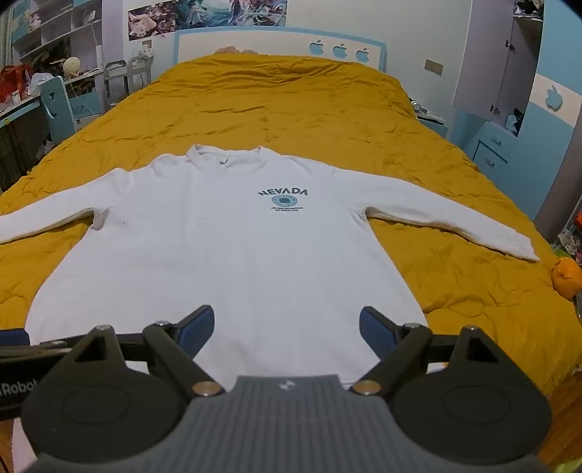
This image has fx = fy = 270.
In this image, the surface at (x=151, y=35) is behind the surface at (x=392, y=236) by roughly 1.04 m.
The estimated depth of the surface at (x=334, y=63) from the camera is 1.51 m.
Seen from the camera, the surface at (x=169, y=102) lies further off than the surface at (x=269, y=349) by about 0.81 m.
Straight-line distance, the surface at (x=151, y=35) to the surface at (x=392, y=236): 2.35 m.
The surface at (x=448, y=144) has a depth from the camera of 0.95 m.
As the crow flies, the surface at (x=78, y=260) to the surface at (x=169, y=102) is 1.07 m.
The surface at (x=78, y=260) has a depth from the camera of 0.33 m.
